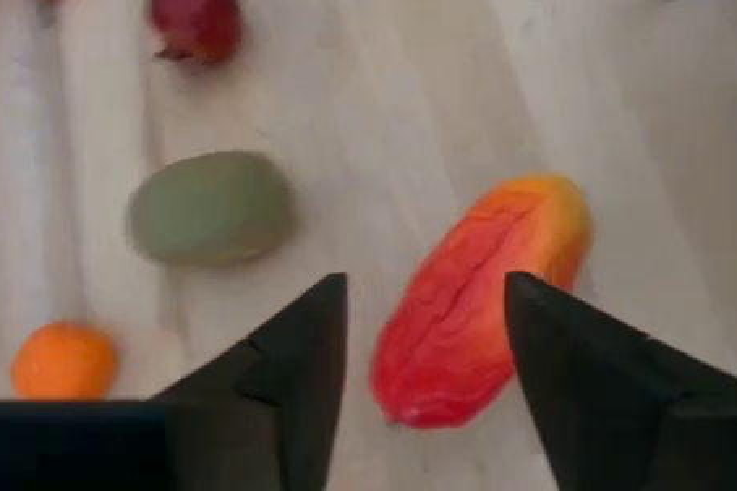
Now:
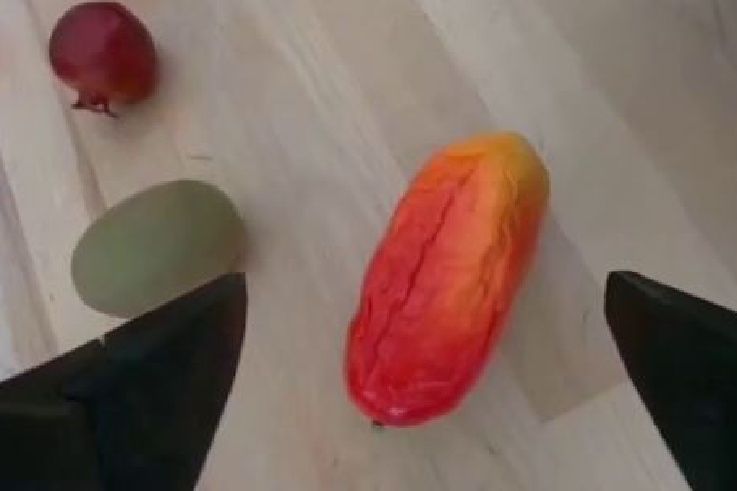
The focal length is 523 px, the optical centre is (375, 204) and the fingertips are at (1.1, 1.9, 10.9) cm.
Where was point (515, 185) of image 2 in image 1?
[568, 231]
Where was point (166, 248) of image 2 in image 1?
[223, 214]
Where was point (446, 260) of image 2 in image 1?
[491, 286]
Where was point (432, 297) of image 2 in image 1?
[471, 317]
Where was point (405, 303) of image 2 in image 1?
[445, 317]
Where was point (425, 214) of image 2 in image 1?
[479, 240]
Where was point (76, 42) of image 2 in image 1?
out of view
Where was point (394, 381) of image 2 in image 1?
[419, 385]
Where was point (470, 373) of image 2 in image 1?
[488, 395]
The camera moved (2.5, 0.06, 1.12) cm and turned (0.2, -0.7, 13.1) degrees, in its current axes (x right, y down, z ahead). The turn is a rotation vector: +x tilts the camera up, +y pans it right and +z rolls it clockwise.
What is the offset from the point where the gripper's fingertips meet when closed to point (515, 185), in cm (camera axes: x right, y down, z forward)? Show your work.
Same point in image 1: (568, 231)
Lens distortion: small
Without the rotation = (568, 231) rotated by (-0.2, 0.7, -13.1) degrees = (577, 188)
Shift in x = 577 - 515 = 62 px
Pixels from centre = 577 - 375 = 202 px
Depth = (focal length · move right - pixels from centre · move ahead) / shift = (523 · 2.5 - 202 · 1.12) / 62 = (1307.5 - 226.24) / 62 = 1081.26 / 62 = 17.4 cm
Right of the camera = (x - centre x) · depth / focal length = (515 - 375) · 17.4 / 523 = 4.7 cm
Down from the camera = (y - centre y) · depth / focal length = (185 - 204) · 17.4 / 523 = -0.6 cm
Offset = (right, down, depth) - fingertips = (4.7, -0.6, 17.4) - (1.1, 1.9, 10.9) = (3.6, -2.5, 6.5) cm
Would the fingertips close on that exact spot? no
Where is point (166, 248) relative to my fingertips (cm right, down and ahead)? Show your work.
Same point in image 1: (223, 214)
Lens distortion: small
Without the rotation = (223, 214) rotated by (-0.2, 0.7, -13.1) degrees = (236, 249)
Shift in x = 236 - 166 = 70 px
Pixels from centre = 236 - 375 = -139 px
Depth = (focal length · move right - pixels from centre · move ahead) / shift = (523 · 2.5 - (-139) · 1.12) / 70 = (1307.5 - (-155.68)) / 70 = 1463.18 / 70 = 20.9 cm
Right of the camera = (x - centre x) · depth / focal length = (166 - 375) · 20.9 / 523 = -8.4 cm
Down from the camera = (y - centre y) · depth / focal length = (248 - 204) · 20.9 / 523 = 1.8 cm
Offset = (right, down, depth) - fingertips = (-8.4, 1.8, 20.9) - (1.1, 1.9, 10.9) = (-9.5, -0.1, 10.0) cm
Would the fingertips close on that exact spot? no
